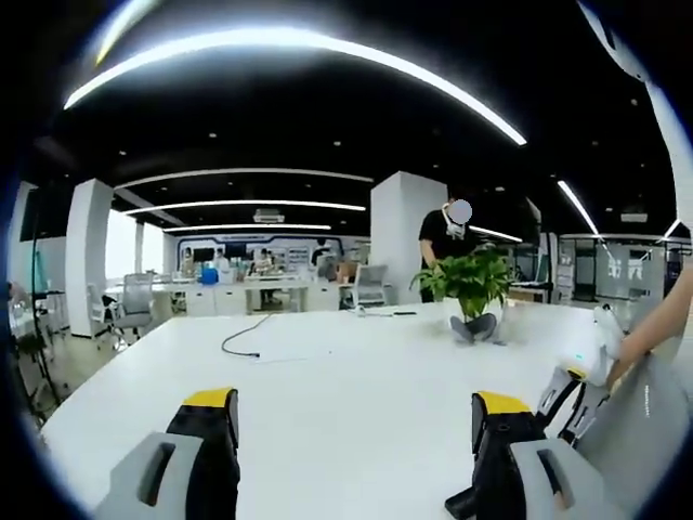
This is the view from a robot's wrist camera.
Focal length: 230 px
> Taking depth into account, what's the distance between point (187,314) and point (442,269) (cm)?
Roughly 271.0 cm.
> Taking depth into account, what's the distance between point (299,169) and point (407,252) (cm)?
Roughly 207.3 cm.
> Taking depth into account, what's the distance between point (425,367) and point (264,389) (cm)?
Roughly 37.2 cm.
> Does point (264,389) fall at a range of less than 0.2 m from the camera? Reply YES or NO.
NO
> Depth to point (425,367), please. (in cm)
Close to 51.6 cm.
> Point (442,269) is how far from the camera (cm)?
Depth: 81.5 cm.
